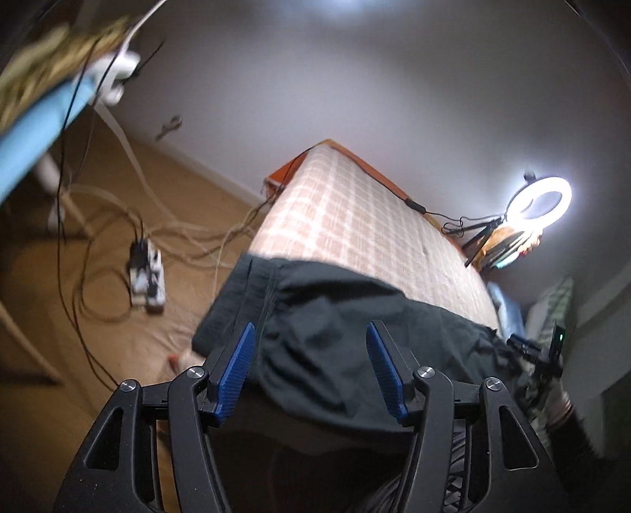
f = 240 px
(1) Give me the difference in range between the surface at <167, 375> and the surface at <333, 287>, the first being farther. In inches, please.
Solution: 5.8
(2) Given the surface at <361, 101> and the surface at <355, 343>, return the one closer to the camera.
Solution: surface at <355, 343>
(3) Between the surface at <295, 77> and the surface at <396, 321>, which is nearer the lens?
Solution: surface at <396, 321>
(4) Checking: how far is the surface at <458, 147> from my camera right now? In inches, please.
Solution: 20.0
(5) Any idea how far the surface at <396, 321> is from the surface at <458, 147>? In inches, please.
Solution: 20.7
